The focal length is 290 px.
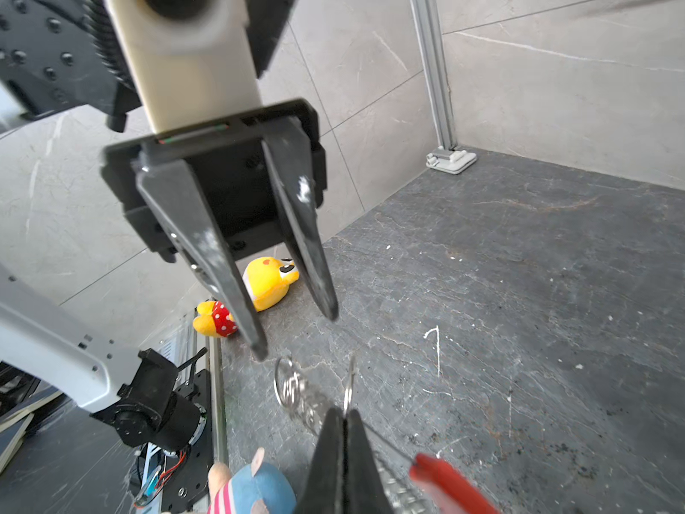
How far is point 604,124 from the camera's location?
451mm

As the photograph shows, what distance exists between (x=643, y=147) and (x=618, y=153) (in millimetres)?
31

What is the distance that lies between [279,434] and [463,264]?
35.5 cm

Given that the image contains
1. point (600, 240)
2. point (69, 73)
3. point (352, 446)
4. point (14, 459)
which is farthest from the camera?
point (14, 459)

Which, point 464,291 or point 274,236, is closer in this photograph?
point 274,236

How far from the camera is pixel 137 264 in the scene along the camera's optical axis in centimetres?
62.6

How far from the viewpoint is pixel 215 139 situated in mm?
128

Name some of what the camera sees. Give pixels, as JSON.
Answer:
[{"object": "thin white bent wire", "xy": [438, 336]}, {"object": "red plastic segment", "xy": [450, 485]}]

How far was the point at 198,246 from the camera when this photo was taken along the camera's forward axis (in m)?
0.109

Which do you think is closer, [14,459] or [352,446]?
[352,446]

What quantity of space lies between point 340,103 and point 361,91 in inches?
2.24

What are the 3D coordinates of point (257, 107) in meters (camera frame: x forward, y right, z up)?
(0.141, -0.041, 0.068)

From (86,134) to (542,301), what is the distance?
2.498 ft

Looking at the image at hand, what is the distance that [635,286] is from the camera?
0.330 metres

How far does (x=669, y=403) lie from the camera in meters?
0.252

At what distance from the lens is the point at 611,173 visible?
1.561 feet

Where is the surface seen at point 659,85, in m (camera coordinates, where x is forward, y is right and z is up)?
(0.377, 0.419, 0.211)

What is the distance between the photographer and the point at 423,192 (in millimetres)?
648
